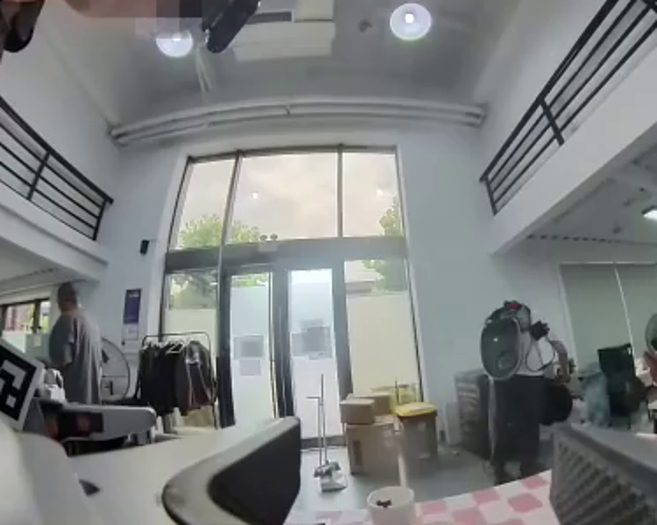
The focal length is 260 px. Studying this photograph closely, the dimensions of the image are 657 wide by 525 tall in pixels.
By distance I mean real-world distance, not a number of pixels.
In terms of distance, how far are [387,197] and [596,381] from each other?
3.994 meters

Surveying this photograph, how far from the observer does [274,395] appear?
10.533 feet

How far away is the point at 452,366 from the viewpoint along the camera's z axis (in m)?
2.789

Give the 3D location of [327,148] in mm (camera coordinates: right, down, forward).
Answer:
(-78, -1903, 4435)

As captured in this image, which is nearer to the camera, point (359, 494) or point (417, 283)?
point (359, 494)

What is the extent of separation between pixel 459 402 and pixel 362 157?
3.945 m

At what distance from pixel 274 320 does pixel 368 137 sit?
313.0cm

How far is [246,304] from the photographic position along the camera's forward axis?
12.061 feet

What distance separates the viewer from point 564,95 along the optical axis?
1803 mm

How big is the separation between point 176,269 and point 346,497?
3676mm

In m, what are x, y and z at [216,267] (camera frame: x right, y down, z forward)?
(-1.575, 0.053, 3.849)

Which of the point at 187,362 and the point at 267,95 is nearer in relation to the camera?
the point at 187,362

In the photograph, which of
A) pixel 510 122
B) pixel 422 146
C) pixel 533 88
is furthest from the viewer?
pixel 422 146

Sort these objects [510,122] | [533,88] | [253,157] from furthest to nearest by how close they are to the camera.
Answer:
1. [253,157]
2. [510,122]
3. [533,88]

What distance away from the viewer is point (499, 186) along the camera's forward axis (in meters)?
3.185

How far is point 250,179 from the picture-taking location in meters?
4.390

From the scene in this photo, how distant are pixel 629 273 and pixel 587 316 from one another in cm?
173.3

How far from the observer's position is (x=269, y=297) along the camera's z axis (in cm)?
367.2

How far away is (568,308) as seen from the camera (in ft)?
9.196

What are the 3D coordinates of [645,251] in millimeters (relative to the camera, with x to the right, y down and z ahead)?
(6403, -507, 2957)

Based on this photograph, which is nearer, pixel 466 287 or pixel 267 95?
pixel 466 287

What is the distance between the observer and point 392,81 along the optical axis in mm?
4183

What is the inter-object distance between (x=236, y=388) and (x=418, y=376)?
2.390m
